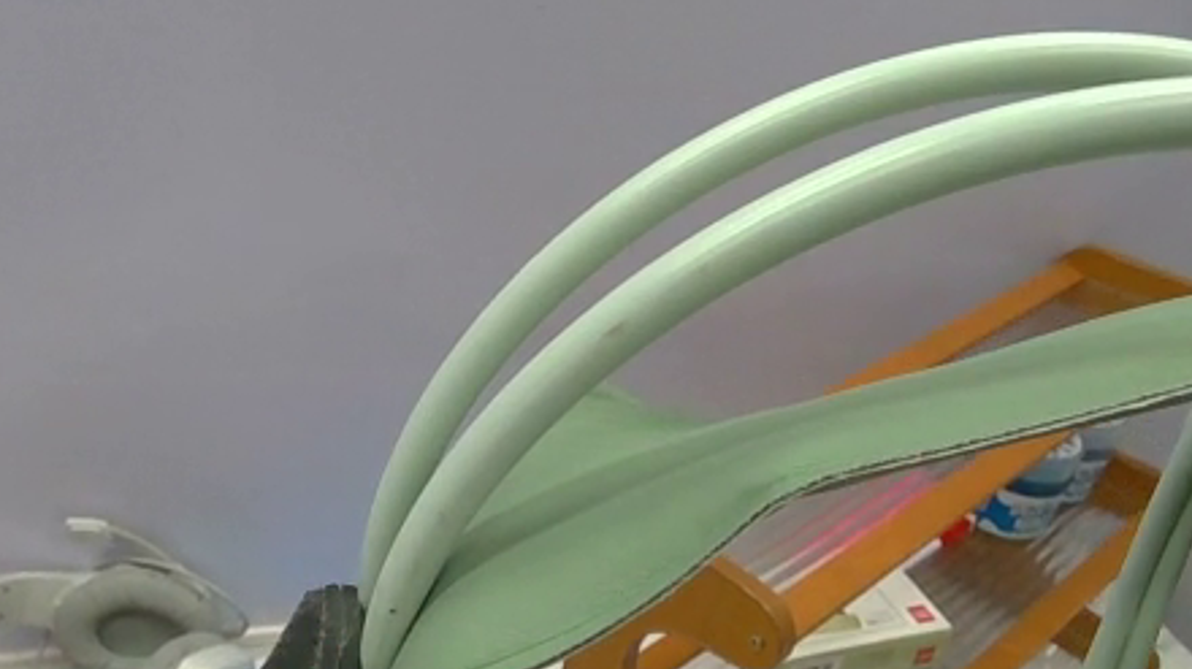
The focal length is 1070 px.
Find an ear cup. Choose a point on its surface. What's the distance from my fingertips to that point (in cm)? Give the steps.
Where the fingertips would meet: pixel (394, 619), depth ≈ 14.9 cm
Ear cup: pixel (158, 608), depth ≈ 74.5 cm
Ahead = object depth − fingertip depth = 74.5 − 14.9 = 59.6 cm
Right of the fingertips ≈ -19.3 cm
Down from the fingertips ≈ 6.8 cm
Total distance = √(ahead² + right² + down²) = √(59.6² + (-19.3)² + 6.8²) = 63.0 cm
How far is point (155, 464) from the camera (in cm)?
71.6
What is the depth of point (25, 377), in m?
0.657
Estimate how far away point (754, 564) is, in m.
0.495
